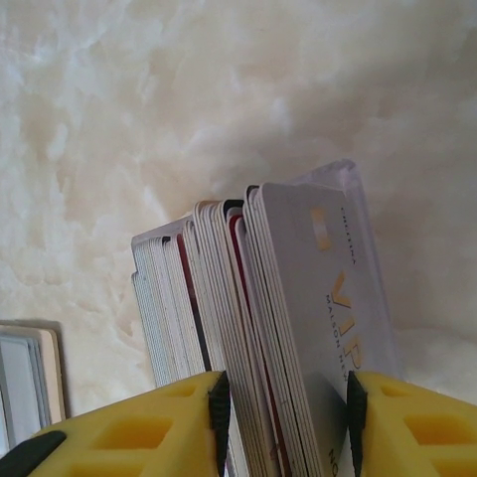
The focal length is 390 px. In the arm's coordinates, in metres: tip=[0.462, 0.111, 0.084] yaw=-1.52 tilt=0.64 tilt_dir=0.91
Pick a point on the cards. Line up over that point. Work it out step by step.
Cards: at (296, 288)
Where the gripper would land: (296, 384)
Gap right in the picture: about -0.003 m
Gap up in the picture: about 0.023 m
Picture right, in the arm's axes = (cos(yaw), sin(yaw)) = (cos(-1.52), sin(-1.52)) = (0.051, -0.999)
Picture up, in the arm's axes = (-sin(yaw), cos(yaw)) = (0.999, 0.051)
Move = gap right * picture right + gap up * picture up = -0.003 * (0.051, -0.999) + 0.023 * (0.999, 0.051) = (0.023, 0.004) m
Goal = tip + move = (0.462, 0.111) + (0.023, 0.004) = (0.485, 0.115) m
Distance to move = sqrt(0.023^2 + 0.004^2) = 0.023 m
Lined up before moving (within 0.02 m)? 0.023 >= 0.02, so no
